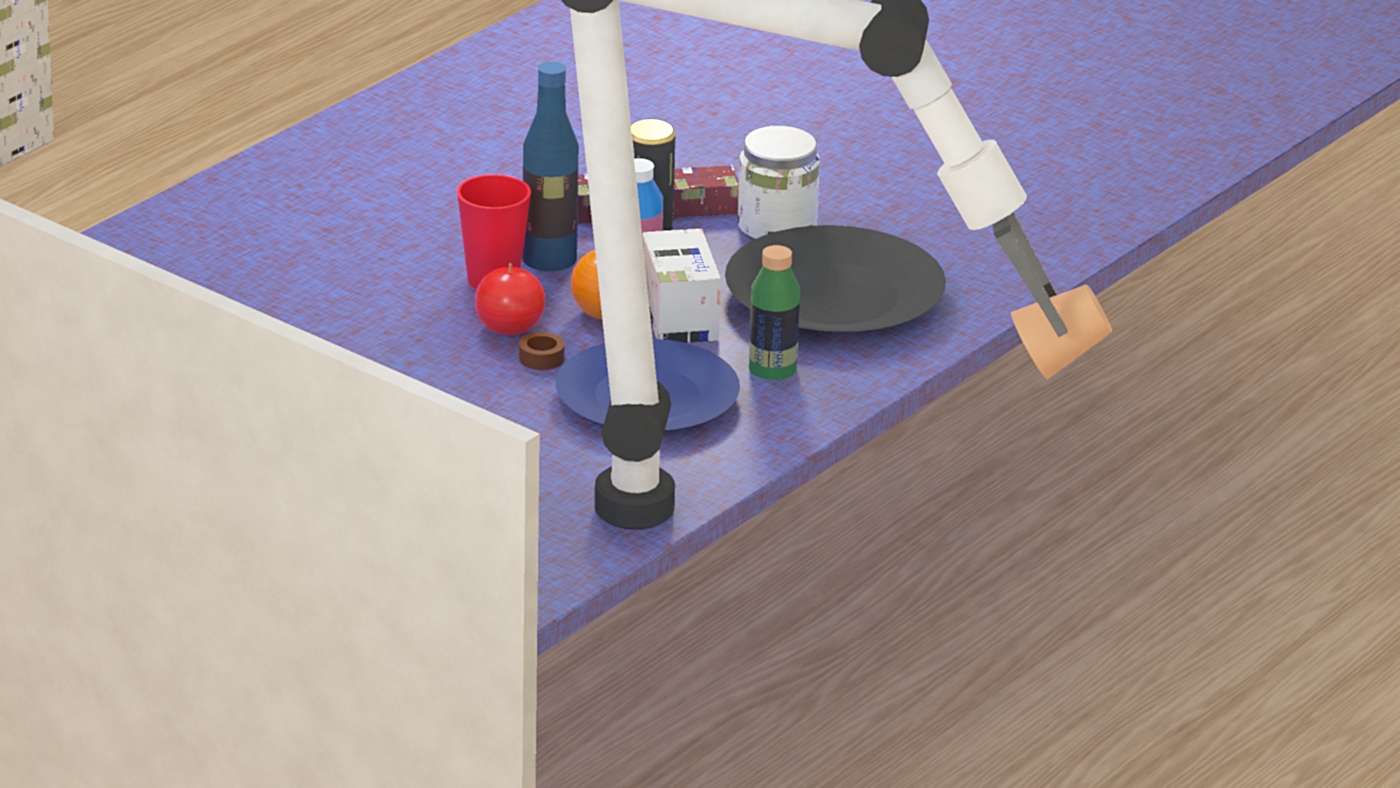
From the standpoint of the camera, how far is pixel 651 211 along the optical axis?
5.220 meters

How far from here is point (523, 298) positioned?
511.0 centimetres

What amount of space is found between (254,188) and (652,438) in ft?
2.753

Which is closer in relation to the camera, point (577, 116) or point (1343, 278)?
point (577, 116)

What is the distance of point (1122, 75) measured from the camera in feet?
18.783

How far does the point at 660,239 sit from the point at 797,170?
7.99 inches

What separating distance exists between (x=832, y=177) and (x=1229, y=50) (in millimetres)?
595

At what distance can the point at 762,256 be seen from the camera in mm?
5284

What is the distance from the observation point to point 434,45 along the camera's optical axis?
712.6cm

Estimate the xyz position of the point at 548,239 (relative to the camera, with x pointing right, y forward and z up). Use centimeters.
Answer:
(-16.3, 525.4, 16.7)

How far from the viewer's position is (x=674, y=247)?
516.9cm

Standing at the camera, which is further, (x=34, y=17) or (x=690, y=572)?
(x=34, y=17)

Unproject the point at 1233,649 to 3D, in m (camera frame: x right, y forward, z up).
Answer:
(0.633, 5.779, -0.303)

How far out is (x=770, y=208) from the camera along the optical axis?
17.432 feet

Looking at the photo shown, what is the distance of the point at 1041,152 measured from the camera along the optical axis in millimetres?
5548

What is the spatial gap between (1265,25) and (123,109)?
1.841 m

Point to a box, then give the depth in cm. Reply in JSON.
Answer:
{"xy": [682, 286], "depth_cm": 511.0}

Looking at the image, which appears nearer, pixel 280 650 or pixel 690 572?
pixel 280 650
